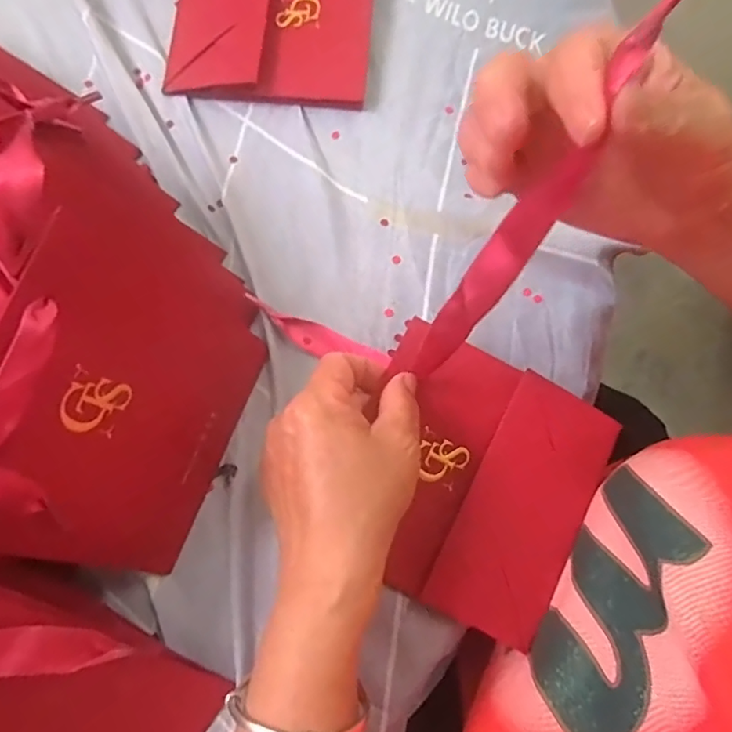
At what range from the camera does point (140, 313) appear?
0.264 m

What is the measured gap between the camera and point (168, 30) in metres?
0.403

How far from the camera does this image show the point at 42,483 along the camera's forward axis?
0.228 meters

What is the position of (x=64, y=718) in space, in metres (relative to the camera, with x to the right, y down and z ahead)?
(-0.133, 0.155, 0.244)

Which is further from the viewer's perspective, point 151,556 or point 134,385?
point 151,556

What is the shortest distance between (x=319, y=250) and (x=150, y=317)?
0.123 meters

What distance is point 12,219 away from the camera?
0.733 feet

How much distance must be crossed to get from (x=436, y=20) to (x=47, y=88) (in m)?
0.269

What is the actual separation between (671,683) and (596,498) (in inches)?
3.94

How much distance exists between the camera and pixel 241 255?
0.347 m

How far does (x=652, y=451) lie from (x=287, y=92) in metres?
0.329

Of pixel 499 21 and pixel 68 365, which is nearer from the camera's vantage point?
pixel 68 365

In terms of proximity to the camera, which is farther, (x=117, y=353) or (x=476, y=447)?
(x=476, y=447)

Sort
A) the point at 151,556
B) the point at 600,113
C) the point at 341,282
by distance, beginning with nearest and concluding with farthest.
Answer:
the point at 600,113 < the point at 151,556 < the point at 341,282

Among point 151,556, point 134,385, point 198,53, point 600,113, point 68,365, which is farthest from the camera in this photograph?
point 198,53

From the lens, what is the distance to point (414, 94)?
0.384 meters

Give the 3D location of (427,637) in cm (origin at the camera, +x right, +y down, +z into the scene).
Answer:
(3.3, 14.3, 28.7)

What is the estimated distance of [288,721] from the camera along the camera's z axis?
0.221 metres

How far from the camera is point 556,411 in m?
0.308

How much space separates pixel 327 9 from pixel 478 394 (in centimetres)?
29.7

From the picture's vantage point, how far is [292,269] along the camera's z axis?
0.347 metres

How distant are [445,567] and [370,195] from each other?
238 millimetres

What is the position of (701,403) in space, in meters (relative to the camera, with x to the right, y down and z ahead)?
(0.685, 0.076, 1.095)
